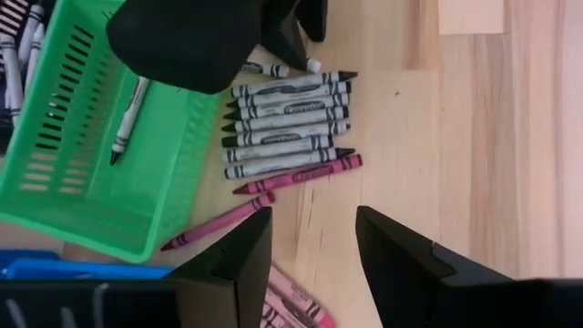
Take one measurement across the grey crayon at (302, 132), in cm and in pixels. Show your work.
True span ~ 9.1 cm
Edge pixels: (222, 143), (350, 126)
Span in the image = sqrt((350 - 222)**2 + (143 - 126)**2) = 129 px
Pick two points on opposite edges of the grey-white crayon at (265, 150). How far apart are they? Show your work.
True span ~ 7.9 cm
Edge pixels: (222, 157), (332, 140)
Span in the image = sqrt((332 - 222)**2 + (157 - 140)**2) = 111 px
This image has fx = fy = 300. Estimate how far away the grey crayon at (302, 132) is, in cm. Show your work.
Depth = focal length * true span / span in the image = 300 * 9.1 / 129 = 21.2 cm
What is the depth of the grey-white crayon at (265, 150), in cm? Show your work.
Depth = focal length * true span / span in the image = 300 * 7.9 / 111 = 21.4 cm
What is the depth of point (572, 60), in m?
0.19
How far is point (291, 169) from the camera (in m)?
0.21
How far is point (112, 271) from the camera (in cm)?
16.0
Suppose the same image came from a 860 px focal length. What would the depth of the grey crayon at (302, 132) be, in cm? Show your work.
Depth = focal length * true span / span in the image = 860 * 9.1 / 129 = 60.7 cm
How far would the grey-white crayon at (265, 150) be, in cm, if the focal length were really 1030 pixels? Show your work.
Depth = focal length * true span / span in the image = 1030 * 7.9 / 111 = 73.3 cm
